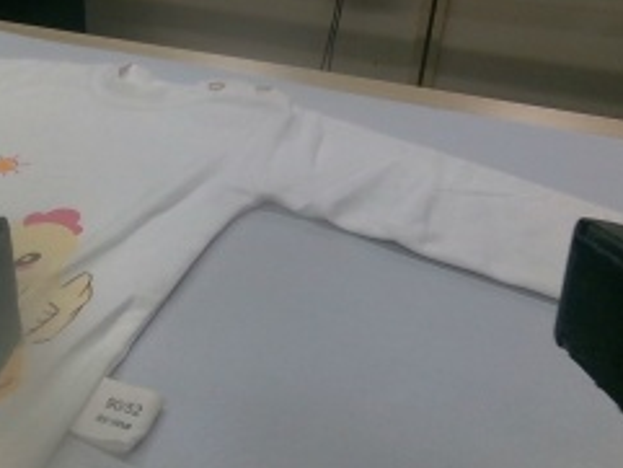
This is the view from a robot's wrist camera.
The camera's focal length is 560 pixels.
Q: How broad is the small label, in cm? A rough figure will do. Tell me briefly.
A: Best guess: 2 cm.
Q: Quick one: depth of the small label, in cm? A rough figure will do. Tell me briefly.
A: Estimated at 18 cm.
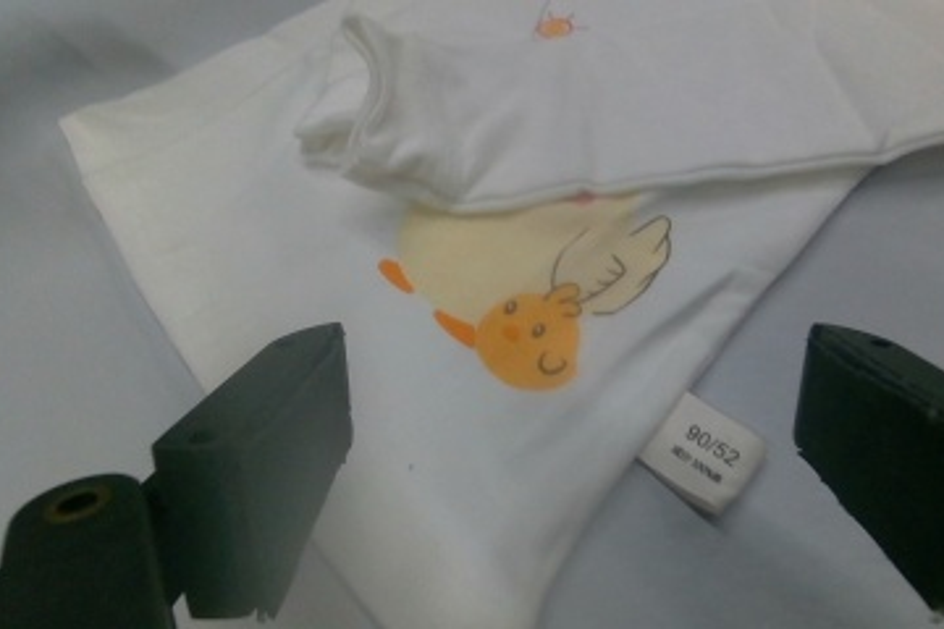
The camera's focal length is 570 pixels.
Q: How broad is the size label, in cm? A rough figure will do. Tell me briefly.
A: Best guess: 2 cm.
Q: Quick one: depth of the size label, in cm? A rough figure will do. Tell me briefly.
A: Estimated at 14 cm.
